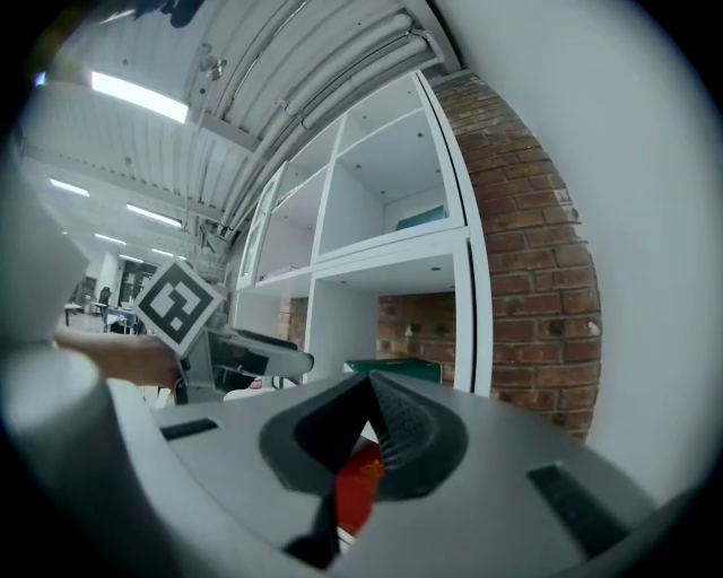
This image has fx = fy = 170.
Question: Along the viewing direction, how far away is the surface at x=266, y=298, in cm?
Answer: Around 87.2 centimeters

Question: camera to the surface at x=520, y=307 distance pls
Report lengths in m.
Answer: Around 0.338 meters

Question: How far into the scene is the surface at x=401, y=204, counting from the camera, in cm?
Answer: Around 53.4 centimeters

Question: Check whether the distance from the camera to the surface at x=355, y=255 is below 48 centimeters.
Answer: Yes

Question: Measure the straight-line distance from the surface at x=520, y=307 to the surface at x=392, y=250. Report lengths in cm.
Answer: Around 37.9 centimeters

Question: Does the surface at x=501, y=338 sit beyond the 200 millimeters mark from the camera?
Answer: Yes

